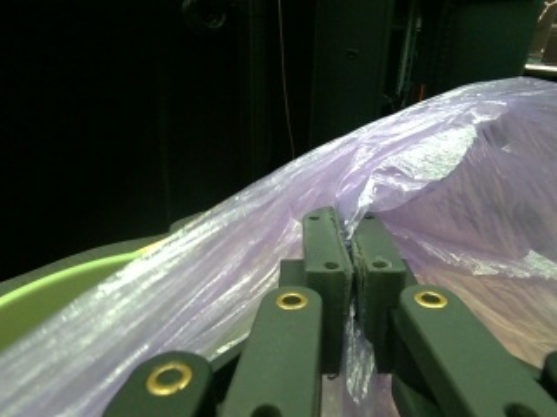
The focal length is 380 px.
the spot at [355, 291] depth value - 0.08 m
camera-to-spot at [249, 207] distance - 0.13 m
depth of the spot at [161, 21] - 1.33 m
more distant of the spot at [277, 158] / the spot at [167, 89] - the spot at [277, 158]
point-to-point distance the spot at [167, 89]–the spot at [415, 190] - 1.45 m
camera range to the spot at [331, 35] - 1.41 m
